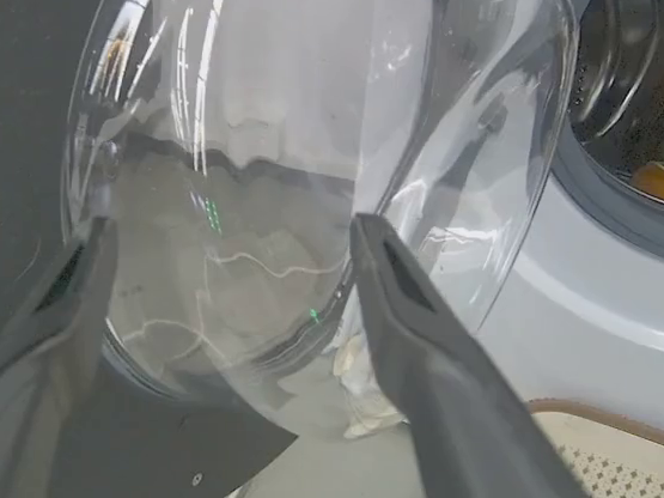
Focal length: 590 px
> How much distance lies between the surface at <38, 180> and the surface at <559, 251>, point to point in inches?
Roughly 20 inches.
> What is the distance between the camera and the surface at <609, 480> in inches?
Roughly 25 inches.
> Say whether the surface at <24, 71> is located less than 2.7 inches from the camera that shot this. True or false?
False.
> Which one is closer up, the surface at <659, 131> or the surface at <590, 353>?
The surface at <590, 353>.
